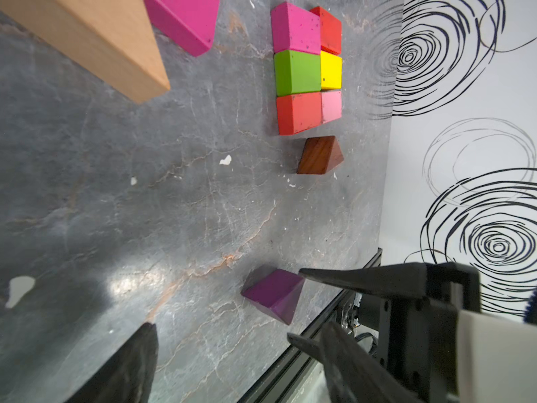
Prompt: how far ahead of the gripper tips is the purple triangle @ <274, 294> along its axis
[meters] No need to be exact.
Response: Close to 0.07 m.

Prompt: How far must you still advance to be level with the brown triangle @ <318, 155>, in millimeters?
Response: Still 158 mm.

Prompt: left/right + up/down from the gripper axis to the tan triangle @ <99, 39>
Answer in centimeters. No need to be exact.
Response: The in-plane displacement from the gripper axis to the tan triangle @ <99, 39> amounts to 4 cm left and 10 cm up.

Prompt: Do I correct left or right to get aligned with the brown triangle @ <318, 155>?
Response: Should be right.

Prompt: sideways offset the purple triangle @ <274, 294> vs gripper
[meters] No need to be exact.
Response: Roughly 0.03 m right for the purple triangle @ <274, 294>.

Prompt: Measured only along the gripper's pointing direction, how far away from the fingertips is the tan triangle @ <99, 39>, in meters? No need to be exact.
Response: Estimated 0.02 m.

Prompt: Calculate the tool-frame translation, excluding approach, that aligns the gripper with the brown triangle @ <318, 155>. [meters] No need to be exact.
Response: To line the gripper up with the brown triangle @ <318, 155> in its own frame, it should move 0.08 m right and 0.03 m up.

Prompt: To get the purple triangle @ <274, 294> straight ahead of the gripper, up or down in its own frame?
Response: To aim directly at the purple triangle @ <274, 294>, the end effector must shift, in its own frame, down.

